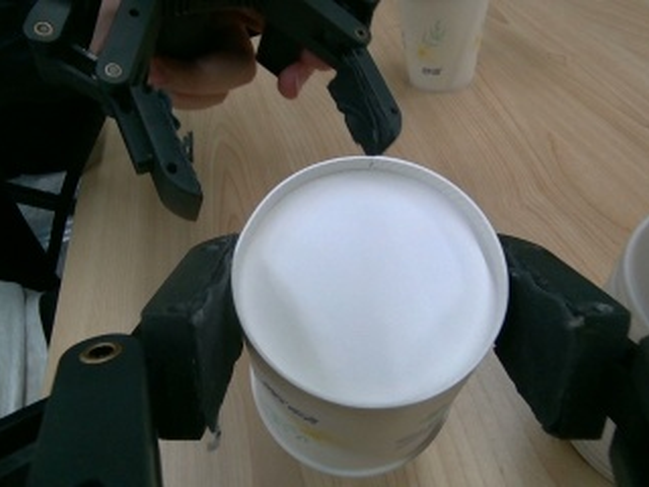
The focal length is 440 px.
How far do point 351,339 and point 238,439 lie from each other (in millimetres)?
167

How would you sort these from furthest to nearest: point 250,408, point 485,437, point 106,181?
point 106,181 → point 250,408 → point 485,437

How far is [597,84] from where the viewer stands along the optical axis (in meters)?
0.323

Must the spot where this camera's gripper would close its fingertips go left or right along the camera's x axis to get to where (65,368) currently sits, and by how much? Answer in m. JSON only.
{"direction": "left", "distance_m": 0.046}

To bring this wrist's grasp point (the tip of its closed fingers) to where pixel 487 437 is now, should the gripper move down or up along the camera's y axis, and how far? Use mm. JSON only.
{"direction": "down", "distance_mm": 76}

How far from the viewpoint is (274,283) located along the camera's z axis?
7.8 cm

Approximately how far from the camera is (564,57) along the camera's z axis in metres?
0.350

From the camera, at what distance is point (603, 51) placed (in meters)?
0.346

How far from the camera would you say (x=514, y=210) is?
0.266m

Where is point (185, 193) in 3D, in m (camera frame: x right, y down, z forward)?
(-0.041, -0.015, 0.131)

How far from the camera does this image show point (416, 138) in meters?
0.323

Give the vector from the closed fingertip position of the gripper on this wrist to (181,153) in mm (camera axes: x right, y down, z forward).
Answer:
(-53, -36, 20)

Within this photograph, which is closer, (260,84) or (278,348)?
(278,348)

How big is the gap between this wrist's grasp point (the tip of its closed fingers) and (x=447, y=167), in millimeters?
209

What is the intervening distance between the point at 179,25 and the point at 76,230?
8.42 inches

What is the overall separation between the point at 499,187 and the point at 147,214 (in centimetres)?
25.0

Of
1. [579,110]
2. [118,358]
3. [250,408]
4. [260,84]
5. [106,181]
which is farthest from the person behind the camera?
[260,84]

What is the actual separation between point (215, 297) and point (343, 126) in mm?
296

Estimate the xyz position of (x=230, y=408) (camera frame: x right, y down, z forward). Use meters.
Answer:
(-0.048, 0.084, 0.222)

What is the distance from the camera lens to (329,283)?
7.7 centimetres

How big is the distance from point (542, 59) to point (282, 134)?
0.219 meters

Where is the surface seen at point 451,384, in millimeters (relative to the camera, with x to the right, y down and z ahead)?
(20, 22, 68)

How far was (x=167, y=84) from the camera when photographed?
0.205 metres

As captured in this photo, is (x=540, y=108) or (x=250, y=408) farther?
(x=540, y=108)

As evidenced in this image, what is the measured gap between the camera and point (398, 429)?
7.6 centimetres

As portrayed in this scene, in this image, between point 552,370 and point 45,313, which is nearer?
point 552,370

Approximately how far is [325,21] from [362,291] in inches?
5.31
